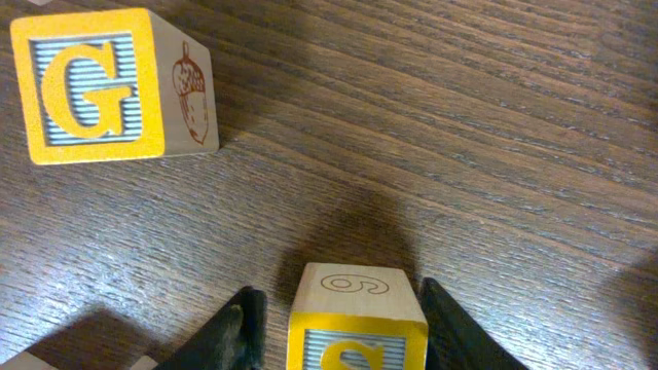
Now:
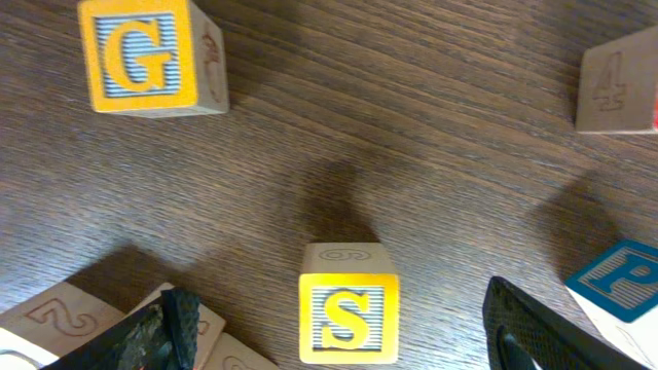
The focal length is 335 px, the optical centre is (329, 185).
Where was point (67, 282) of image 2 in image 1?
[29, 352]
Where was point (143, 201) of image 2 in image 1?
[117, 258]
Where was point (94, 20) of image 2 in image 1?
[30, 44]
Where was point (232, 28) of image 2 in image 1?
[223, 47]
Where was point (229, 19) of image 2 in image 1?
[220, 36]
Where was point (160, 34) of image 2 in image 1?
[116, 62]
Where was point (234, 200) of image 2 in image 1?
[227, 259]
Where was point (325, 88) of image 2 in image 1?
[339, 122]
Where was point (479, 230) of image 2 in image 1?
[539, 302]
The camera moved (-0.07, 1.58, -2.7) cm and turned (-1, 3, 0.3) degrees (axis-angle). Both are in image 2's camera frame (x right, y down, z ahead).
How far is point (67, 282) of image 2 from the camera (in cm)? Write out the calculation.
Same point in image 1: (29, 352)
Lens distortion: small
Corrected for the turn = (29, 352) rotated by (1, -3, -0.3) degrees = (0, 355)
Parallax in y = 355 - 282 = 73 px
Pixels from centre = 355 - 185 = 170 px
Depth = (focal length * move down - pixels from centre * move ahead) / parallax = (335 * 1.58 - 170 * (-2.7)) / 73 = (529.3 - (-459)) / 73 = 988.3 / 73 = 13.5 cm
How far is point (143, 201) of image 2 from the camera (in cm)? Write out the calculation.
Same point in image 1: (117, 258)
Lens distortion: small
Corrected for the turn = (117, 258) rotated by (1, -3, -0.3) degrees = (93, 256)
Parallax in y = 256 - 201 = 55 px
Pixels from centre = 256 - 185 = 71 px
Depth = (focal length * move down - pixels from centre * move ahead) / parallax = (335 * 1.58 - 71 * (-2.7)) / 55 = (529.3 - (-191.7)) / 55 = 721 / 55 = 13.1 cm
